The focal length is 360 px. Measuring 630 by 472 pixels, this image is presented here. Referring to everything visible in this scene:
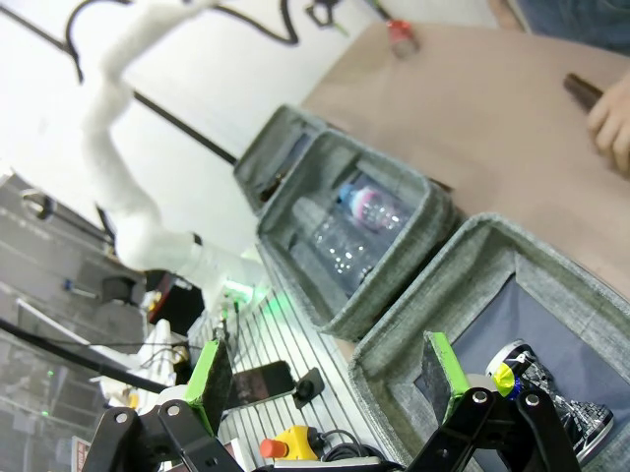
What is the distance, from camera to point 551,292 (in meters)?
0.30

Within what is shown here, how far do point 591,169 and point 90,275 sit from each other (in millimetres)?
4008

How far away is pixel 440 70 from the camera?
1.963 ft

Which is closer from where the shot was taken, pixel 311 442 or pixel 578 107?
pixel 578 107

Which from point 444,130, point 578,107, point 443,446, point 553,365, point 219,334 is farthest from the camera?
point 219,334

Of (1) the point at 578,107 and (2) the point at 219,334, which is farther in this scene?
(2) the point at 219,334

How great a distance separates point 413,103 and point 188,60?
96.4 cm

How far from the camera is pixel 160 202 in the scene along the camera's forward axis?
146.4 cm

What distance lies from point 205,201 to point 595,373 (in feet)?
4.89

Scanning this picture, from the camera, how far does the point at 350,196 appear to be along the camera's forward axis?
571 mm

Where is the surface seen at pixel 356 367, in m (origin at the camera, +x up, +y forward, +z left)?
(-0.130, 0.357, -0.043)

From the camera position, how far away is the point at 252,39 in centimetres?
119.4

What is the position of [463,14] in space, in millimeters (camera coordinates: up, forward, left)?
(1032, 1290, -666)

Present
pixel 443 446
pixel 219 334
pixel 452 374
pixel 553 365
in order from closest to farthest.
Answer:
1. pixel 443 446
2. pixel 452 374
3. pixel 553 365
4. pixel 219 334

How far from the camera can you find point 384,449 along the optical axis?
495 millimetres

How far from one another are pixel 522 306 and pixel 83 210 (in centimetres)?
175.5

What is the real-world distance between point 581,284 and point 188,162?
1.41m

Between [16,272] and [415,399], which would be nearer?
[415,399]

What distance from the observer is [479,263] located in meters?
0.35

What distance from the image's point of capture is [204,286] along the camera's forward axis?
954 mm

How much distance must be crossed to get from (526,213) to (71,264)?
392.6cm

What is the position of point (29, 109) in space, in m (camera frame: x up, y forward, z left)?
(0.568, 1.097, 1.219)

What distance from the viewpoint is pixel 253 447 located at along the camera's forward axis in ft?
2.27
